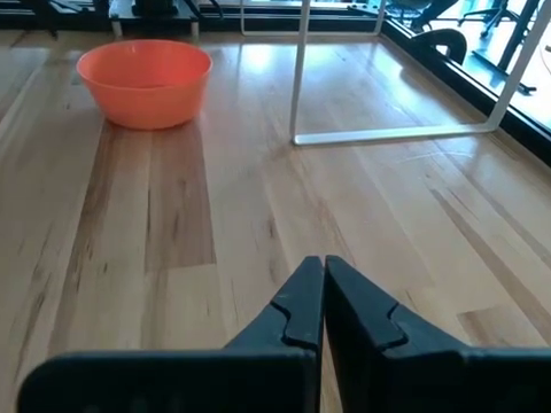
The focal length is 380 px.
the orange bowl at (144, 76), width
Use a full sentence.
The real-world width of the orange bowl at (144, 76) is close to 9.7 cm.
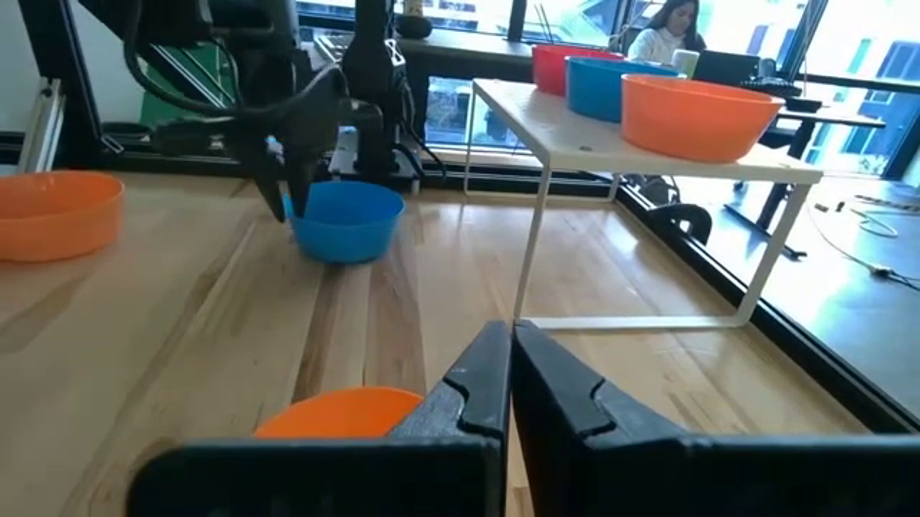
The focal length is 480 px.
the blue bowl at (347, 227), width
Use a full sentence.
The real-world width of the blue bowl at (347, 227) is close to 9.8 cm.
